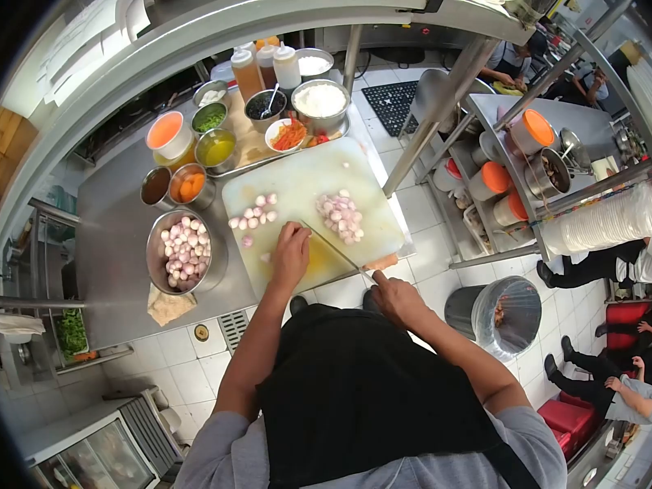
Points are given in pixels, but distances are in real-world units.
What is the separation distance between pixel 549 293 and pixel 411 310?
1706 mm

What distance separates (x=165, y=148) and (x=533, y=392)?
2.601 meters

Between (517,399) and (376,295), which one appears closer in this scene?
(517,399)

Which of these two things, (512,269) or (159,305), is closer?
(159,305)

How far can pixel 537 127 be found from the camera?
0.518 metres

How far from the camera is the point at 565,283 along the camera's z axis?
4.102ft

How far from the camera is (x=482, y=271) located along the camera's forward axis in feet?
4.465

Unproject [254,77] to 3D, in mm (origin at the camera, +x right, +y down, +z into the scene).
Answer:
(-207, -462, 558)

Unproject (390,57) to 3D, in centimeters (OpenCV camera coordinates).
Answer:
(45.3, -146.0, 148.9)

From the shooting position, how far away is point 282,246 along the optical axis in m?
0.524

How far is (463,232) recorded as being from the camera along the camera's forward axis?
4.148 ft

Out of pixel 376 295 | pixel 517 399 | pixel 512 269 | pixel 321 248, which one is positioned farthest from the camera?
pixel 512 269

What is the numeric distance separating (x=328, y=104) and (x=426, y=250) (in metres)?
1.177

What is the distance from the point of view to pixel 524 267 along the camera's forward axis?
4.464ft

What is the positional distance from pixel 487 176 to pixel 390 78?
1.249 meters

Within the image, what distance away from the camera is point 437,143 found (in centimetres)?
111.2

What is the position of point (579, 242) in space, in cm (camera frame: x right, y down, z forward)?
(73.8, -2.0, 44.5)

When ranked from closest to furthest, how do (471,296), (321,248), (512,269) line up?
1. (321,248)
2. (471,296)
3. (512,269)

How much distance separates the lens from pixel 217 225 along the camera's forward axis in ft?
2.092

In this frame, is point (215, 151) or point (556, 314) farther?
point (556, 314)

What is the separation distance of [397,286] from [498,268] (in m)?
1.366

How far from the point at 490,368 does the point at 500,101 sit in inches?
38.04

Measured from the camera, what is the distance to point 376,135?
61.31 inches
